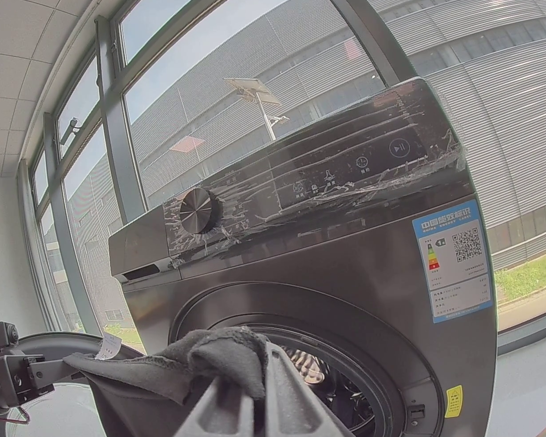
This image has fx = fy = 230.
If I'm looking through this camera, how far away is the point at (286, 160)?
9.8 inches
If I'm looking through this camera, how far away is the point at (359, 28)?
26.8 inches
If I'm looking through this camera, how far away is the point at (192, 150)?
45.6 inches
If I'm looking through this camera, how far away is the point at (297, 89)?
35.5 inches
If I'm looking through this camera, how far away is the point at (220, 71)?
41.5 inches
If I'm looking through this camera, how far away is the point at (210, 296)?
12.4 inches
